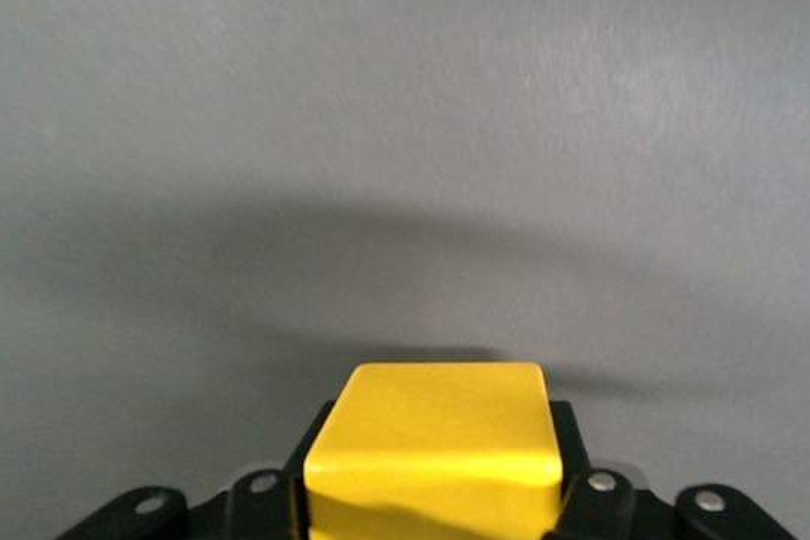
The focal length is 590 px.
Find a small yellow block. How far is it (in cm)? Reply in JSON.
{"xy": [433, 468], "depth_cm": 11.2}
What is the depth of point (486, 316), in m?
0.18
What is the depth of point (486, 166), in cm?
17.4
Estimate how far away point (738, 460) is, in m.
0.19
